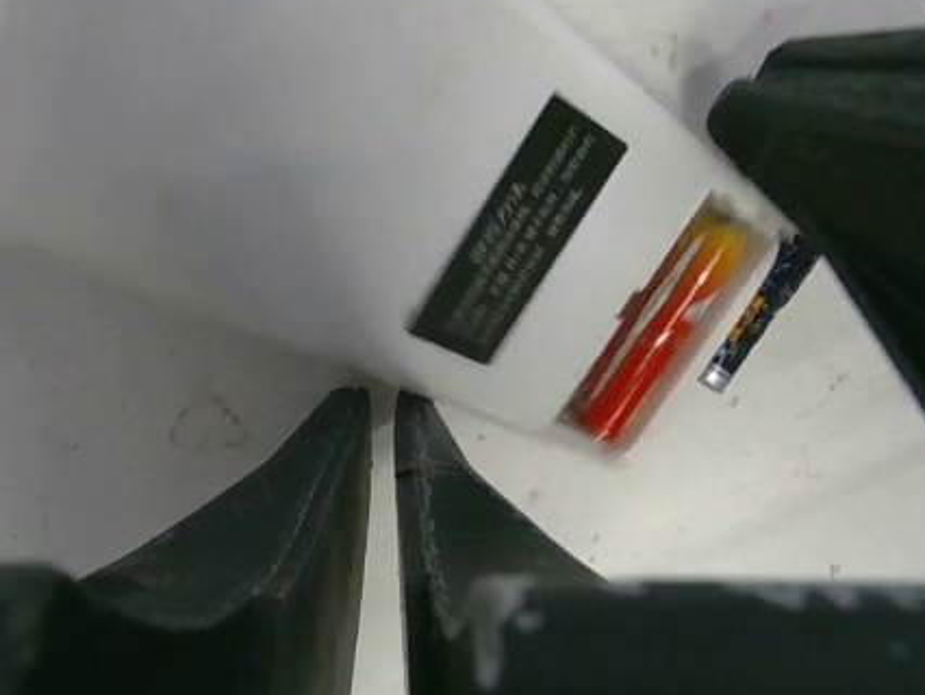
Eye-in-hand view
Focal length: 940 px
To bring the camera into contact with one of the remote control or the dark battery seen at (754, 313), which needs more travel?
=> the dark battery
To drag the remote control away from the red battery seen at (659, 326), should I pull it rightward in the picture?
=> no
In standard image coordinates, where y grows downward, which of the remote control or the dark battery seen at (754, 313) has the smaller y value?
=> the remote control
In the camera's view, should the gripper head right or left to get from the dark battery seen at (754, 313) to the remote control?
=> left
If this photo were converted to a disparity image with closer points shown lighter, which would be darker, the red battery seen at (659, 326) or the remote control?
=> the red battery
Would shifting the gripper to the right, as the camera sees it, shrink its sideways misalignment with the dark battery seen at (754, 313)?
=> yes
